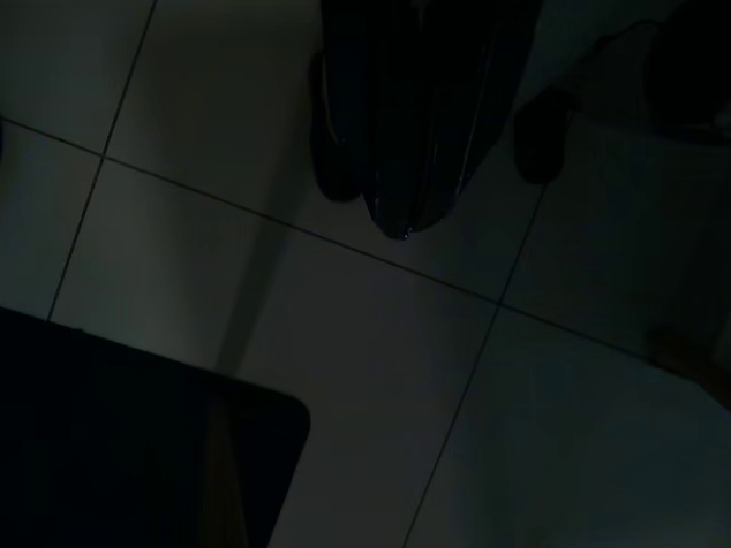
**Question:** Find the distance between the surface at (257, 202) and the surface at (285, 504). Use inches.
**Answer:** 17.5

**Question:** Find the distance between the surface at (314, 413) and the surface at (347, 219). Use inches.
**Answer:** 11.1

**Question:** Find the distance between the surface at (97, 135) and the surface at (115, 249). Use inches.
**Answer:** 5.8

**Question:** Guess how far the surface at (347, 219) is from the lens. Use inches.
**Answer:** 24.5

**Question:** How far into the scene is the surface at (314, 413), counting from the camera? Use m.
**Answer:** 0.655

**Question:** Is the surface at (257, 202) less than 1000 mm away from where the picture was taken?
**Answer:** Yes

